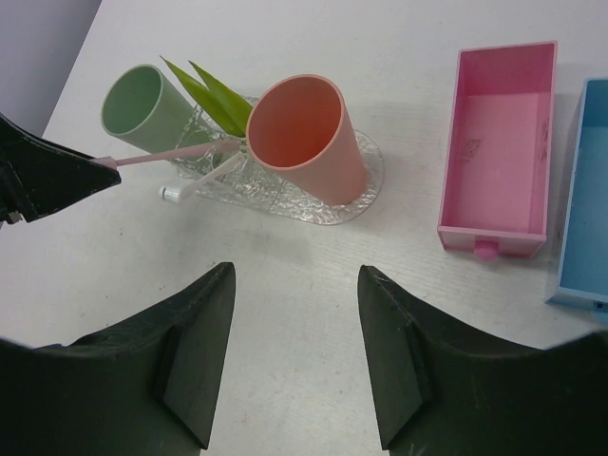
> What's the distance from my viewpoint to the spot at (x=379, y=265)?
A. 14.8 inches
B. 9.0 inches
A. 14.8 inches
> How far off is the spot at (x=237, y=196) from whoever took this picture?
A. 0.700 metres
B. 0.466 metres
B. 0.466 metres
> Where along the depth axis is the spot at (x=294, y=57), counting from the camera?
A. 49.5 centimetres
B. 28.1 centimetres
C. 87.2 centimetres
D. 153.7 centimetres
A. 49.5 centimetres
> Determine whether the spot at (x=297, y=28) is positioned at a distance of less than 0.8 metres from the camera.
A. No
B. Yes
B. Yes
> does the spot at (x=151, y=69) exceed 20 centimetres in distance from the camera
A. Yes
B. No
A. Yes
